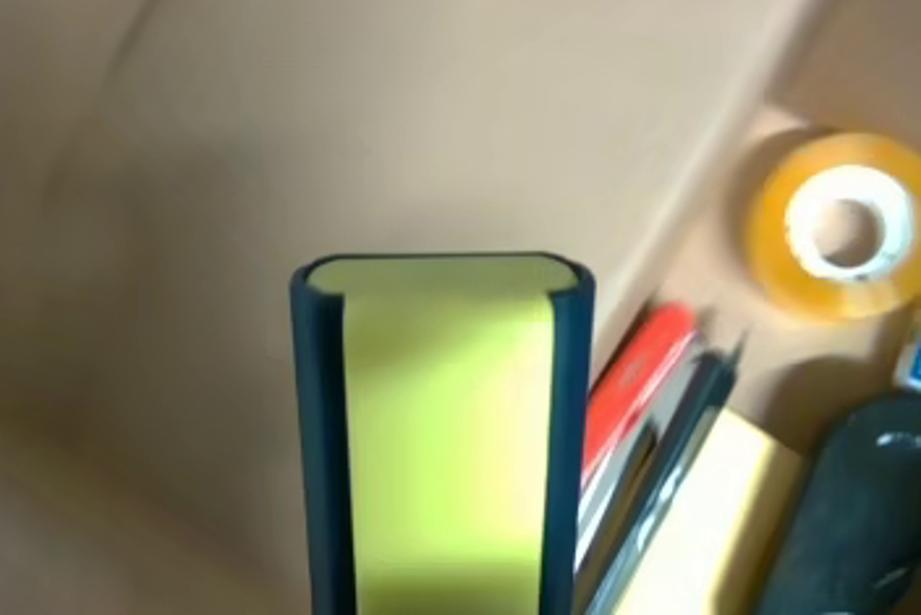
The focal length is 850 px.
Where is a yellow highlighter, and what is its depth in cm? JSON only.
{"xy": [443, 338], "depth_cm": 6.5}
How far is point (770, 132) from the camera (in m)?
0.271
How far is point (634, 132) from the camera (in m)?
0.183
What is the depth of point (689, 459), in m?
0.259
